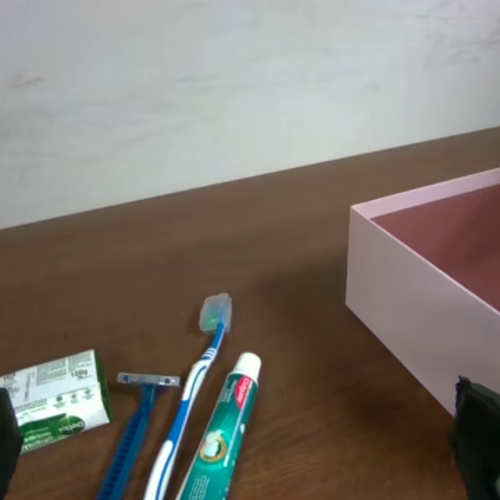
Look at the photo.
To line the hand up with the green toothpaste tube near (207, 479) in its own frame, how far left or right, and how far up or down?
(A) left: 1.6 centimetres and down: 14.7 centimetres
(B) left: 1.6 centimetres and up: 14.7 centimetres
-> (A)
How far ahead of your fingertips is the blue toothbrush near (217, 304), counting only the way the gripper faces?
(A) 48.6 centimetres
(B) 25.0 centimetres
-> (B)
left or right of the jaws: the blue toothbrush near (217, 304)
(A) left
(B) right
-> (A)
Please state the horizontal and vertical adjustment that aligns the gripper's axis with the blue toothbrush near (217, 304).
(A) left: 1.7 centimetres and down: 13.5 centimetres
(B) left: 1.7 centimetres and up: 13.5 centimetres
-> (A)
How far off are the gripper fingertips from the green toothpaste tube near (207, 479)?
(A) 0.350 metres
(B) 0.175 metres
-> (B)
